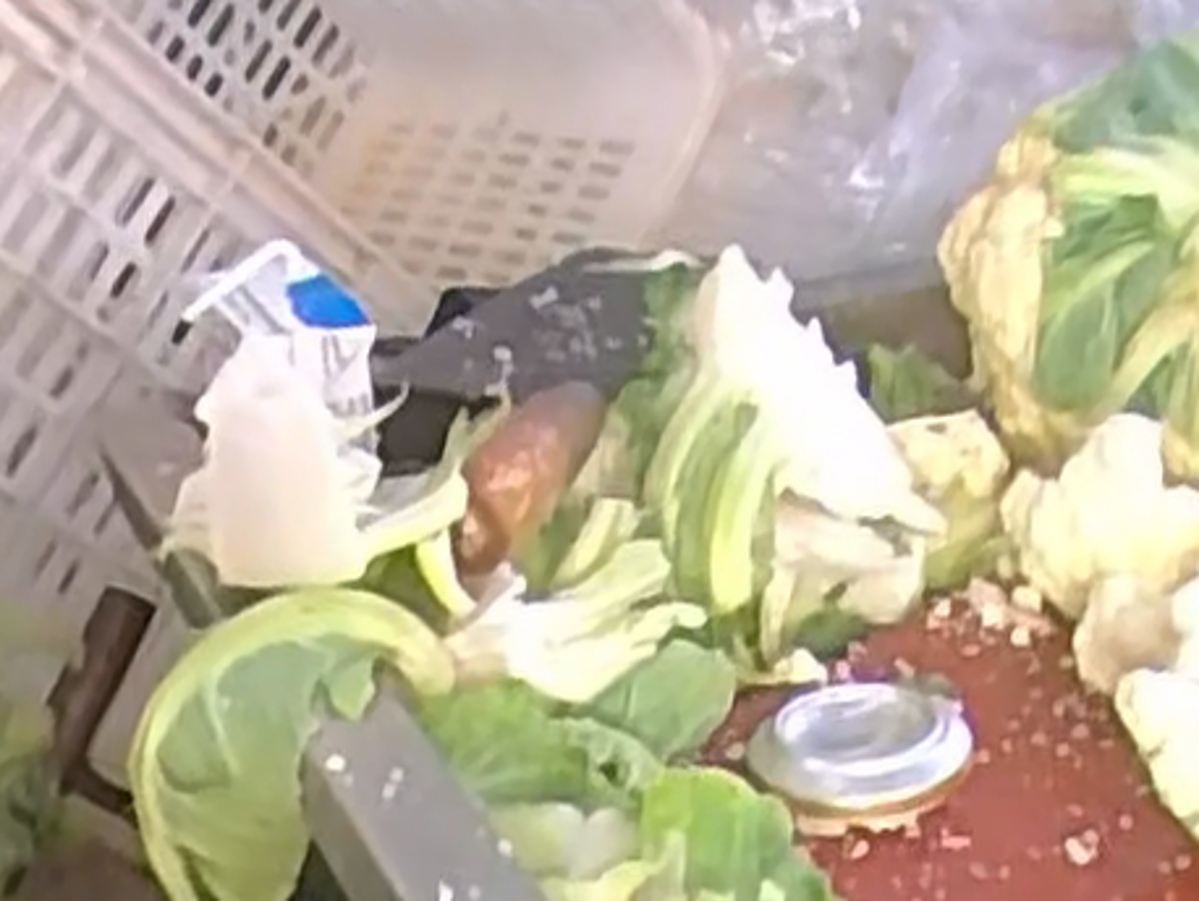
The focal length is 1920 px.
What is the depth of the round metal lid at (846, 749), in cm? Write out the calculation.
Edges: (745, 764), (974, 747)
Actual span ≈ 6.6 cm
Span in pixels = √((974 − 745)² + (764 − 747)²) = 230 px
Depth = focal length × actual span / span in pixels = 1920 × 6.6 / 230 = 55.1 cm
